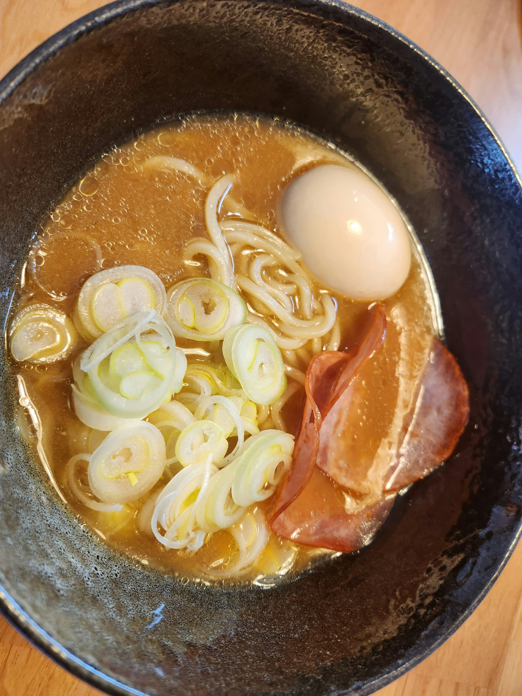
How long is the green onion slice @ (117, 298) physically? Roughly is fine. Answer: around 0.03 metres
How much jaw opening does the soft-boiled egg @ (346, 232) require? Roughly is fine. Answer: around 0.04 metres
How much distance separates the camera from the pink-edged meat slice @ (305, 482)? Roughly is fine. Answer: around 0.20 metres
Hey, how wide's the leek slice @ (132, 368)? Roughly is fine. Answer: around 0.04 metres
